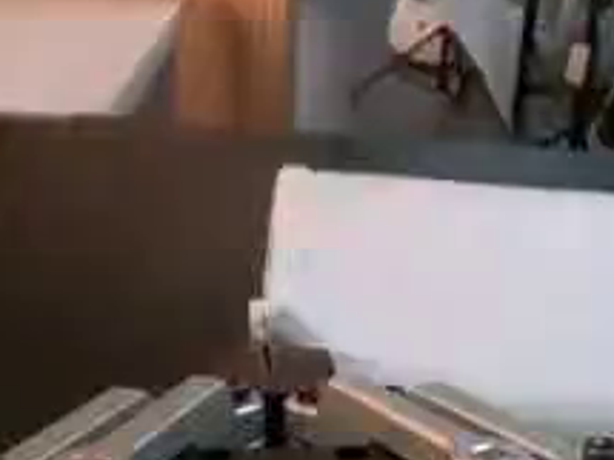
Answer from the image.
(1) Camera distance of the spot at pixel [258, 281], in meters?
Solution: 0.461 meters
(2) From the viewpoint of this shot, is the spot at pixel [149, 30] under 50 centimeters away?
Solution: no
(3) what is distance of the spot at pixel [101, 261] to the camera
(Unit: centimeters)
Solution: 46.6 centimeters
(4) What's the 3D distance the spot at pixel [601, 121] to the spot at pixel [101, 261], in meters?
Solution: 2.296 meters
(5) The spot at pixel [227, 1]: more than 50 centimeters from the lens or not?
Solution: yes
